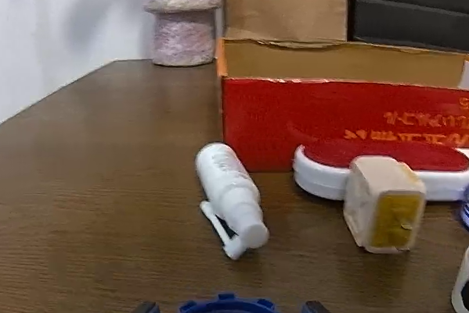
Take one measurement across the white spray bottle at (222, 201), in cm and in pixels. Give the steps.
Physical size: about 3.5 cm
Edges: (203, 213), (254, 184)
Size in the image = sqrt((254 - 203)^2 + (213 - 184)^2) = 59 px
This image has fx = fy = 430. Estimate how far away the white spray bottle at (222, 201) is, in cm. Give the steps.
Distance from the camera = focal length * physical size / size in the image = 430 * 3.5 / 59 = 25.5 cm
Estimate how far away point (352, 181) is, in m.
0.239
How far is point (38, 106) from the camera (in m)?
0.497
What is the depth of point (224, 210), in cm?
23.5
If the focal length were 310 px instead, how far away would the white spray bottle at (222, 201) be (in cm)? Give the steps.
Distance from the camera = focal length * physical size / size in the image = 310 * 3.5 / 59 = 18.4 cm
